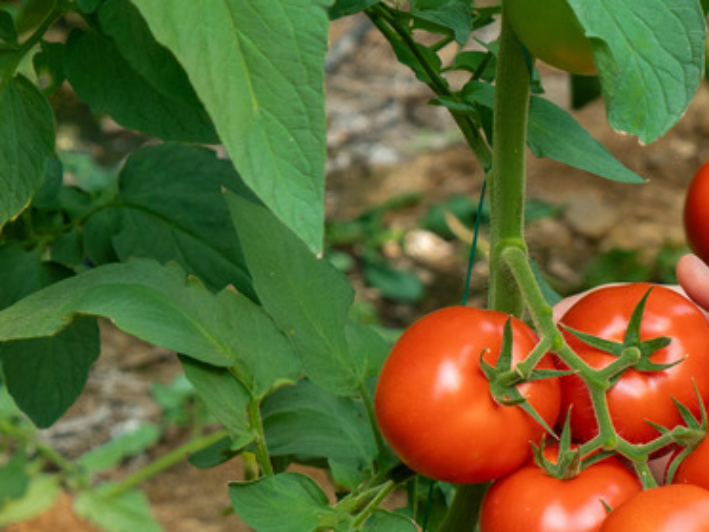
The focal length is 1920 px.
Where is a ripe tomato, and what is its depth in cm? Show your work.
Location: (460, 397)
Endpoints: (429, 313), (488, 479)
Size in the image = sqrt((488 - 429)**2 + (479 - 313)**2) = 176 px
Physical size ~ 6.8 cm
Distance from the camera = focal length * physical size / size in the image = 1920 * 6.8 / 176 = 74.2 cm
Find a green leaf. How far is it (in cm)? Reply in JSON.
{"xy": [126, 307], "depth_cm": 72.3}
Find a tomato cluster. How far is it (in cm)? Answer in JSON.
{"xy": [607, 452], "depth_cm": 75.8}
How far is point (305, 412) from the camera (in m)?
0.820
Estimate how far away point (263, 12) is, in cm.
60.1
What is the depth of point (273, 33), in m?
0.601
